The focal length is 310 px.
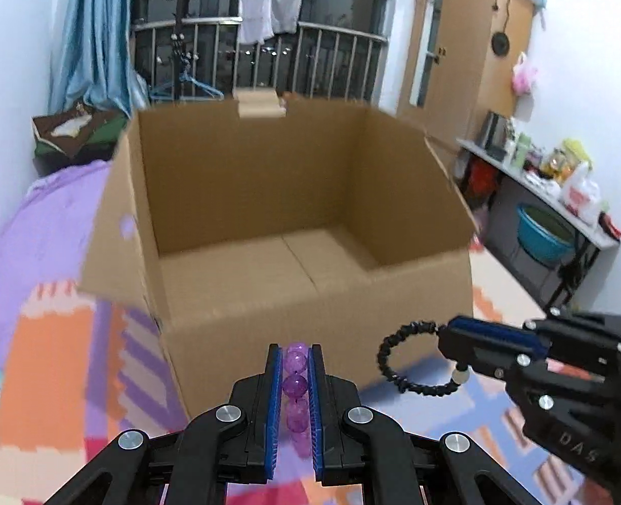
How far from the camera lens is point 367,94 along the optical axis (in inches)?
75.76

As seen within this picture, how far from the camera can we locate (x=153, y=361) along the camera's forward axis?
0.260 m

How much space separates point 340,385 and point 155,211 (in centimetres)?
32.5

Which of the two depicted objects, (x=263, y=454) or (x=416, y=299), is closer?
(x=263, y=454)

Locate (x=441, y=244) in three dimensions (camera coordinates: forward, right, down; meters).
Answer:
(0.320, 0.143, -0.011)

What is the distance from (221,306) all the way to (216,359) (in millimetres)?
155

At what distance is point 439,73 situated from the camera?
1530 mm

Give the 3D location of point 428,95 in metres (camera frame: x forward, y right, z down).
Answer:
(1.656, 0.732, -0.978)

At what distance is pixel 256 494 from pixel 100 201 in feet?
0.817

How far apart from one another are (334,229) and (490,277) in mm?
267

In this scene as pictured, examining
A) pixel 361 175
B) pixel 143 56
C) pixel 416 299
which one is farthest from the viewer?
pixel 143 56

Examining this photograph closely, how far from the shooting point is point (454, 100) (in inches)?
57.79

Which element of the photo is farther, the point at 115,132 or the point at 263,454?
the point at 115,132

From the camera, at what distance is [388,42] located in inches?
65.64

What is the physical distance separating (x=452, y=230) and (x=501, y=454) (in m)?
0.240

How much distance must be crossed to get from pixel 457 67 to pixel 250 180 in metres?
1.662

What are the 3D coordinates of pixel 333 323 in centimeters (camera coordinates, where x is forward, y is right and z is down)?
(21.6, 1.6, 5.0)

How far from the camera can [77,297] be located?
0.301 meters

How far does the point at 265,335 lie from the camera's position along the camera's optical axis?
0.194 metres

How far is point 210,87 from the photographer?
1511 mm

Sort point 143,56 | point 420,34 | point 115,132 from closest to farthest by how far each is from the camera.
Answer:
point 115,132
point 143,56
point 420,34

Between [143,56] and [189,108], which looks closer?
[189,108]

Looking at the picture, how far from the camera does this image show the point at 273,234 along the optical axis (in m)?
0.433
